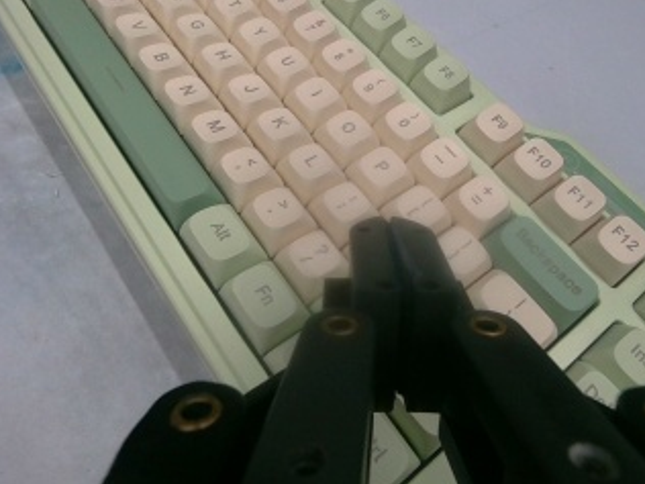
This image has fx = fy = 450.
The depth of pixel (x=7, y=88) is 0.184 m.
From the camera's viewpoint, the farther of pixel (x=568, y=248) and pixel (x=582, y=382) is pixel (x=568, y=248).
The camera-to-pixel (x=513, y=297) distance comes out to 0.127 m.
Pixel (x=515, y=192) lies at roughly 0.151 m from the camera.
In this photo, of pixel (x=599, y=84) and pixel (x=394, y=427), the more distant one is pixel (x=599, y=84).
